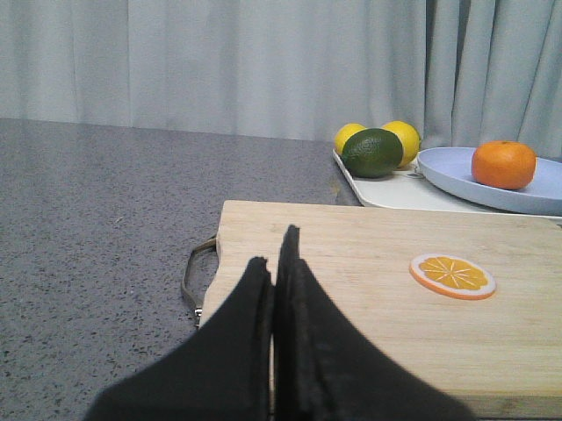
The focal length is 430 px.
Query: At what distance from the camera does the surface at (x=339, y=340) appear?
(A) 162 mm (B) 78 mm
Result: B
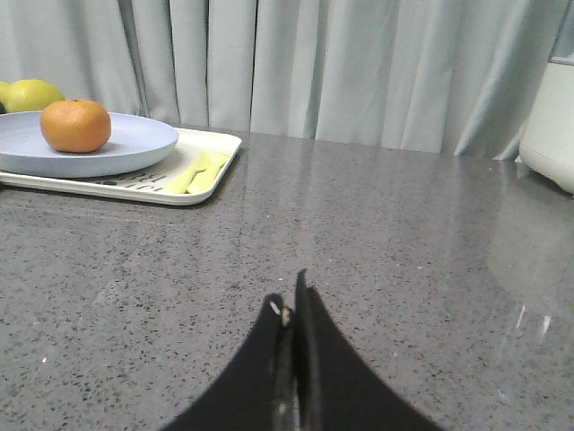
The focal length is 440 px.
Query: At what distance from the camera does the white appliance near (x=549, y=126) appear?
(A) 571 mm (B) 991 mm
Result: A
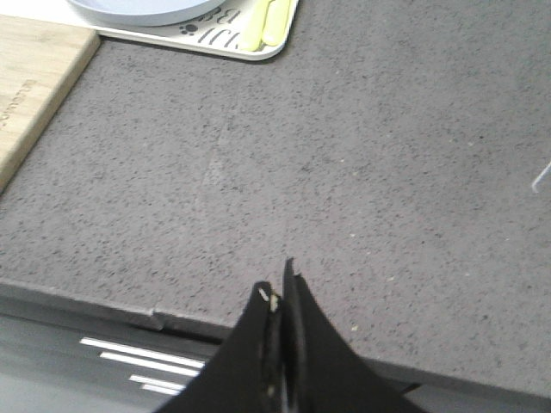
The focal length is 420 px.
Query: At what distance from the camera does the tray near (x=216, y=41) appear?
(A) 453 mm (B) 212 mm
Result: A
